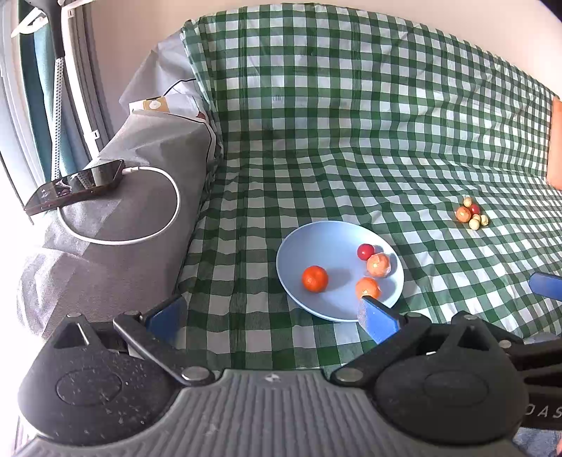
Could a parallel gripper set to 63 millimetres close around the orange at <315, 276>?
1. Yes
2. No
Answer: 1. Yes
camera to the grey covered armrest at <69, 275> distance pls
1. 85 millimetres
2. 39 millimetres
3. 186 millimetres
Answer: 3. 186 millimetres
